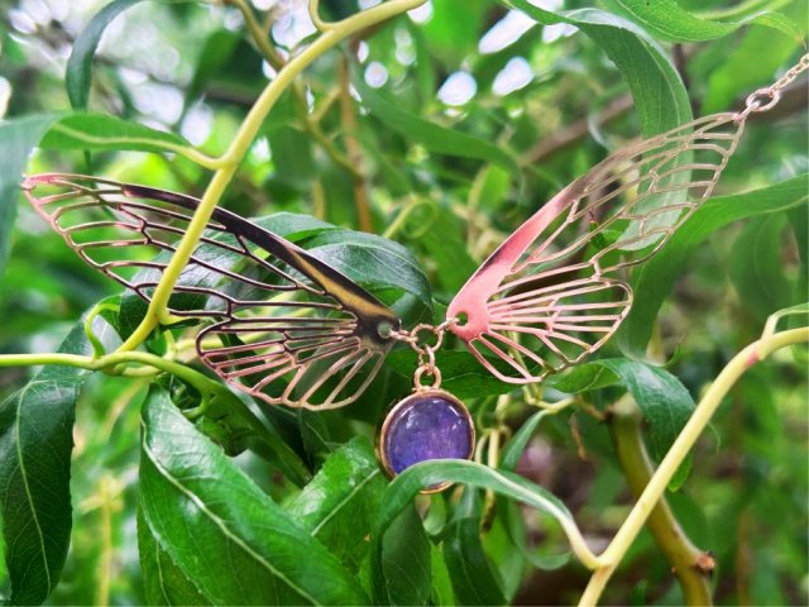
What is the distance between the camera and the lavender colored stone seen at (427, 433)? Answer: Approx. 180 mm
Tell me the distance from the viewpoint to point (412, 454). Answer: Approx. 179 mm
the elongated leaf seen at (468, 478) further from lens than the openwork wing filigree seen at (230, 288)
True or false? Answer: False
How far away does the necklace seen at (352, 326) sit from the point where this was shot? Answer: Approx. 185 mm
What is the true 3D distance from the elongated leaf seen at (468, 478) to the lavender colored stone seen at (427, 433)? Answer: Approx. 19 mm
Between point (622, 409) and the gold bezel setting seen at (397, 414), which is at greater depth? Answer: Point (622, 409)
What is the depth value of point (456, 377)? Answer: Approx. 195 mm
